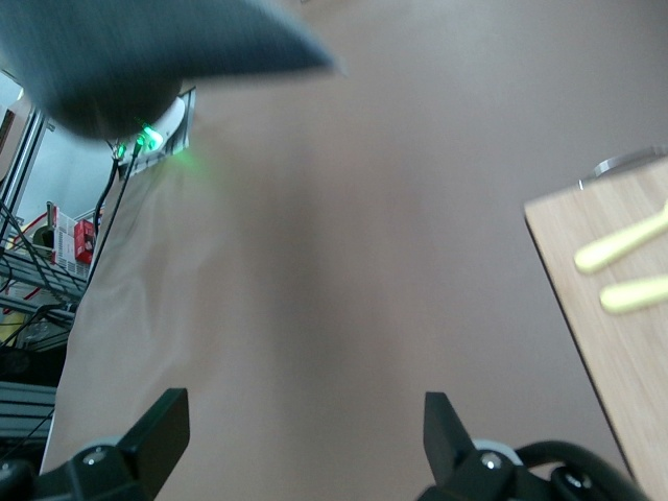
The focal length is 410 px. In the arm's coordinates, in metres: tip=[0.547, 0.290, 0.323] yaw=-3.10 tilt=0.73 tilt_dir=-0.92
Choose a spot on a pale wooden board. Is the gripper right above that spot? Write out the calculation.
Pale wooden board: pixel (622, 347)
Going straight down, the gripper lands at: (466, 427)
Offset right in the picture ≈ 0.157 m
Offset up in the picture ≈ 0.064 m
Picture right, in the arm's axes = (cos(yaw), sin(yaw)) = (cos(-3.10), sin(-3.10)) = (-0.999, -0.042)
Picture up, in the arm's axes = (-sin(yaw), cos(yaw)) = (0.042, -0.999)
Move = offset right × picture right + offset up × picture up = 0.157 × (-0.999, -0.042) + 0.064 × (0.042, -0.999) = (-0.154, -0.071) m
Goal = tip + move = (0.547, 0.290) + (-0.154, -0.071) = (0.393, 0.219) m
Distance to move = √((-0.154)² + (-0.071)²) = 0.170 m
Lined up (within 0.02 m)? 0.170 ≥ 0.02, so no
